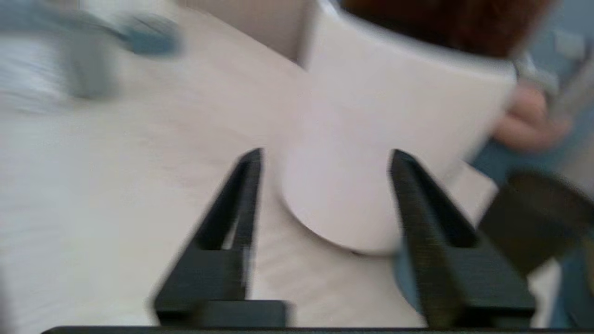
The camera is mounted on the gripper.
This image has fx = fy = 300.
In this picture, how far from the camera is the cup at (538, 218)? 23.0 cm.
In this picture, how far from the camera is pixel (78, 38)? 43.8 cm.
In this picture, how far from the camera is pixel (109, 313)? 25.8 cm.
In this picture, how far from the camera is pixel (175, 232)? 33.4 cm.
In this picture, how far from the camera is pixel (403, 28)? 23.1 cm.
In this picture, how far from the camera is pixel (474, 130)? 25.8 cm.
